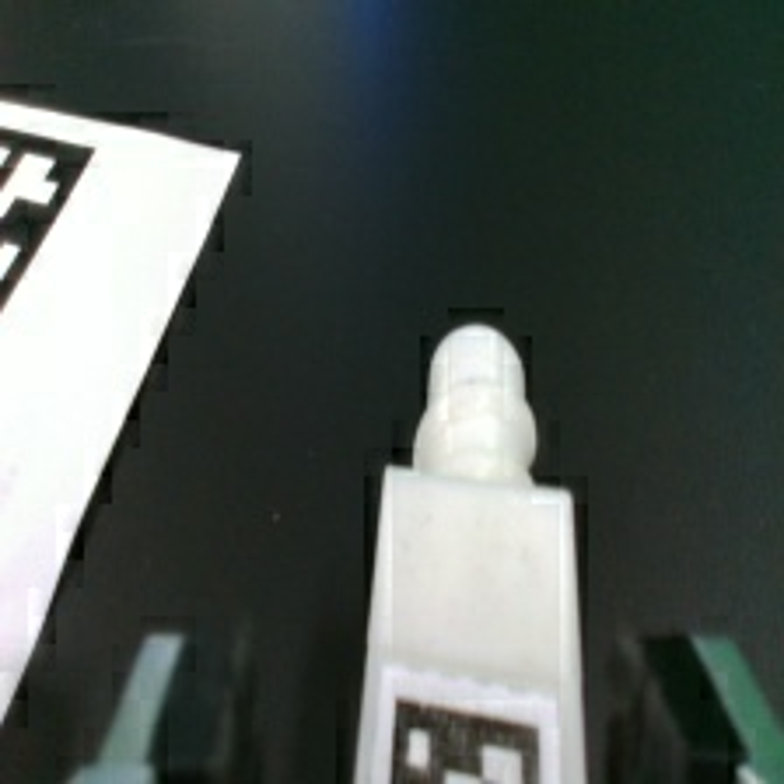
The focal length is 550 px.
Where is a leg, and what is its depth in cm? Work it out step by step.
Pixel: (470, 579)
Opposite edges: (376, 554), (575, 554)
Size in pixels = 575 − 376 = 199 px
Actual size ≈ 3.0 cm
Depth = focal length × actual size / size in pixels = 550 × 3.0 / 199 = 8.3 cm
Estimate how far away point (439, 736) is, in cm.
7.6
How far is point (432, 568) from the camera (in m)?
0.084
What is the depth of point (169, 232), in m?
0.169
